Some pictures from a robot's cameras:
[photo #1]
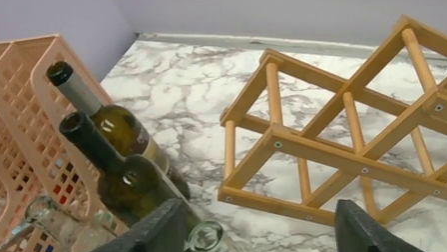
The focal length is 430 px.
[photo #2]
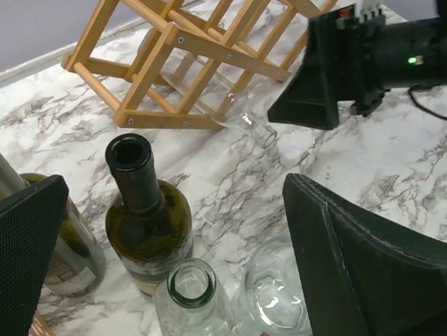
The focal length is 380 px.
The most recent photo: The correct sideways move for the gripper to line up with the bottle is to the left.
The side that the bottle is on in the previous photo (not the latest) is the left.
